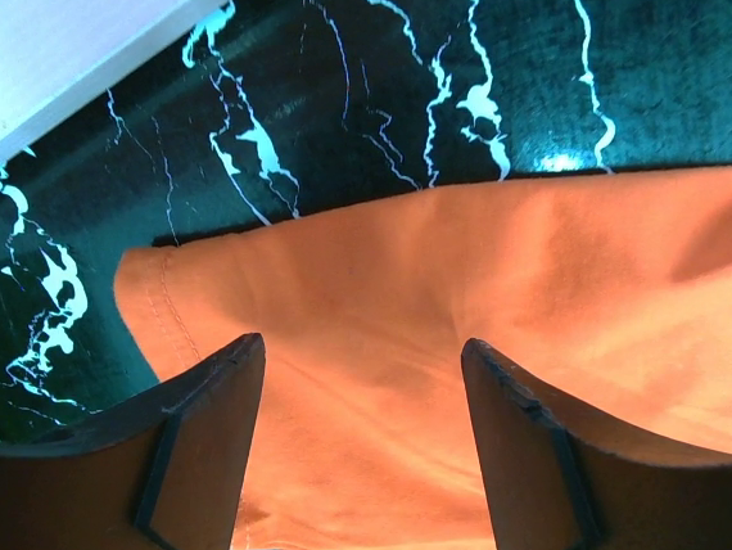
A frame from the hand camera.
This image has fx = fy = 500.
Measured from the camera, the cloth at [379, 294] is 15 cm away.
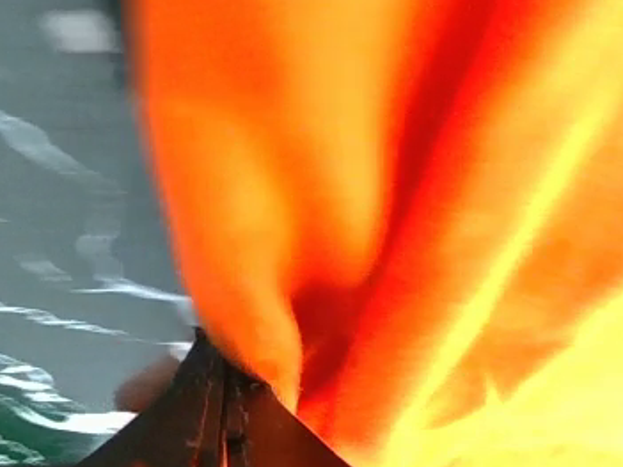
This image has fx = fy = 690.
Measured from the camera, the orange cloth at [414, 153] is 10 cm away.
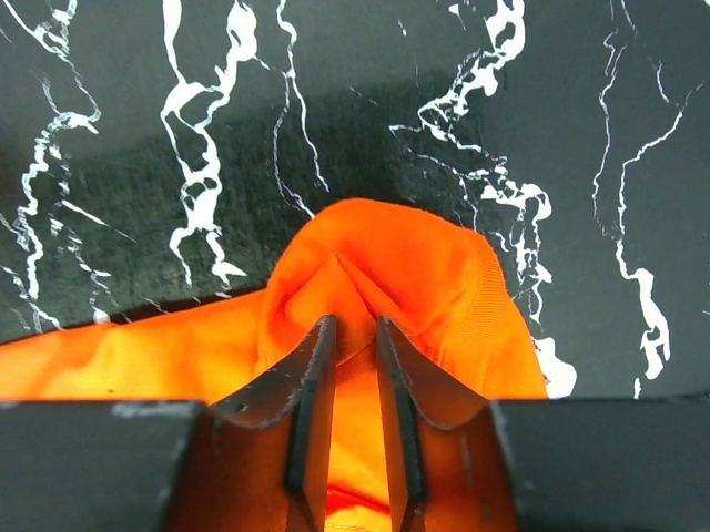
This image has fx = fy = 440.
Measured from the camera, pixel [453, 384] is 9 cm away.
